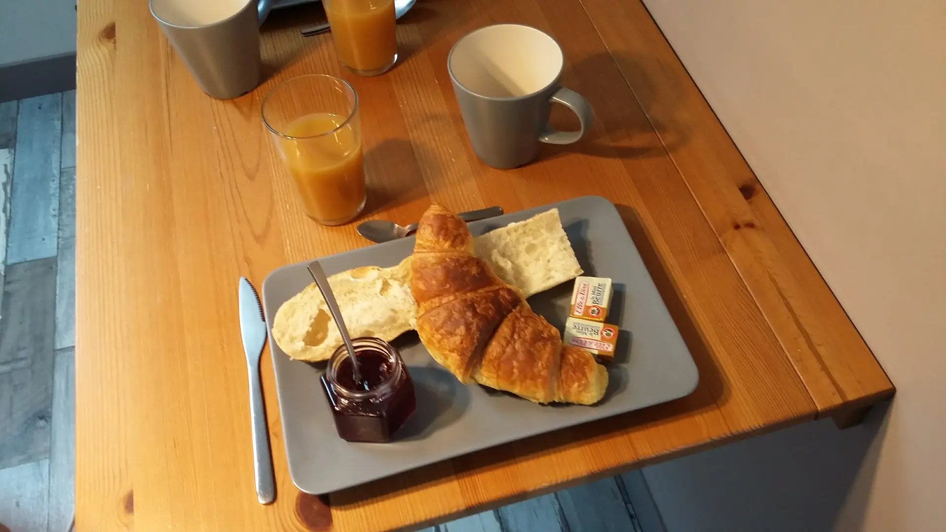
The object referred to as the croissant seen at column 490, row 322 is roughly 15.9 cm long.
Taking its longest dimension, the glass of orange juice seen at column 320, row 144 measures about 12.2 cm.
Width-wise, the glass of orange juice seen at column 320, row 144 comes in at 6.5 cm.
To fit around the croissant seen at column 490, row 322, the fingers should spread 7.1 cm.
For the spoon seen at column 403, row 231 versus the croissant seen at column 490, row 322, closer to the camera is the croissant.
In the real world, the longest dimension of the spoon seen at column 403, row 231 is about 11.7 cm.
